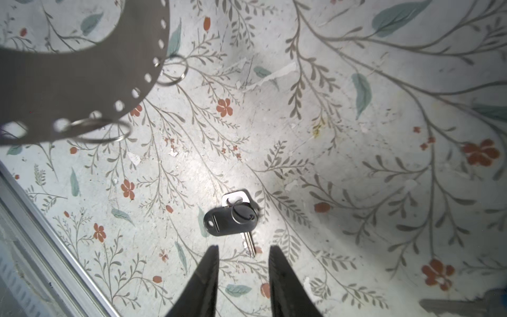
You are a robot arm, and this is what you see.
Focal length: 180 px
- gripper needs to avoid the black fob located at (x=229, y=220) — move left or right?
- Right.
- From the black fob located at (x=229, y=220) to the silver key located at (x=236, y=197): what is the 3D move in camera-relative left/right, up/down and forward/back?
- Right: 0.6cm, then up: 1.8cm, then forward: 0.1cm.
